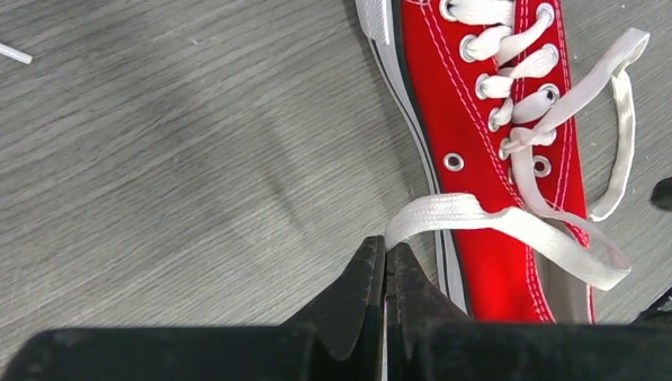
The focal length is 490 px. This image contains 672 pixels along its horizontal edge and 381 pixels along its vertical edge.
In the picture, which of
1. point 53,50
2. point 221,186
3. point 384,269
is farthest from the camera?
point 221,186

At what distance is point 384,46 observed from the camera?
0.185m

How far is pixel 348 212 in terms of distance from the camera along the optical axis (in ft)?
0.728

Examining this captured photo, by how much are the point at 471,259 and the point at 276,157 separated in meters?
0.095

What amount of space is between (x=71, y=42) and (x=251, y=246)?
0.317 feet

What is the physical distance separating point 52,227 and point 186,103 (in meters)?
0.062

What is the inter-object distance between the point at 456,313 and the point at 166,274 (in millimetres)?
142

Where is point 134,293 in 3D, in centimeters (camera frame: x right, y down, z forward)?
(-7.6, 3.9, 19.4)

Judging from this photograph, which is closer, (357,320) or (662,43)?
(357,320)

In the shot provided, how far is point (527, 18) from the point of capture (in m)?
0.180

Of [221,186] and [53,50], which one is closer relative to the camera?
[53,50]

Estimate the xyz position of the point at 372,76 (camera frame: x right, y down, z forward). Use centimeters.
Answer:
(1.6, -4.9, 20.9)

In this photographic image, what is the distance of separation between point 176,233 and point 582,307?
0.179m

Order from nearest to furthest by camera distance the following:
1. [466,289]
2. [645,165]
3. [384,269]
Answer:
1. [384,269]
2. [466,289]
3. [645,165]

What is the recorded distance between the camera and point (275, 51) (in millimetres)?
191

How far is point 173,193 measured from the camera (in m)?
0.190

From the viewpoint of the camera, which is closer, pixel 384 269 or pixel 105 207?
pixel 384 269

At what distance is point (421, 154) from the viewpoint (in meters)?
0.221

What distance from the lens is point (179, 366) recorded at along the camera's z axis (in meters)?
0.034

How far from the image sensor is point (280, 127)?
0.655 ft

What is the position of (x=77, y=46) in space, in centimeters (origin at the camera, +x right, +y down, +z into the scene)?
(-8.3, -4.6, 16.6)

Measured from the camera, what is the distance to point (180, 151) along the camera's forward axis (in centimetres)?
18.8

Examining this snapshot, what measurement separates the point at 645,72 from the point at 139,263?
0.969ft
